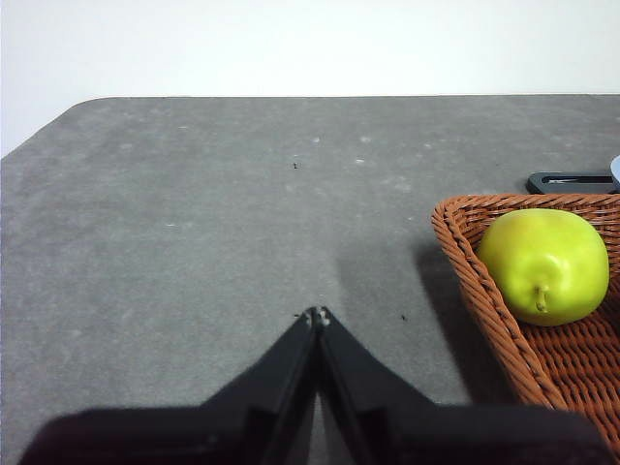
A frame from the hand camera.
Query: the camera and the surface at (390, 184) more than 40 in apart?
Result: No.
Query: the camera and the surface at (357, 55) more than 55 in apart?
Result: No.
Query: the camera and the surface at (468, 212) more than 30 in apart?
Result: No.
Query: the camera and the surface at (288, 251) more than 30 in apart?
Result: No.
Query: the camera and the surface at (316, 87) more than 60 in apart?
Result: No.
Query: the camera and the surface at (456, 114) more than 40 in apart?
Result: No.
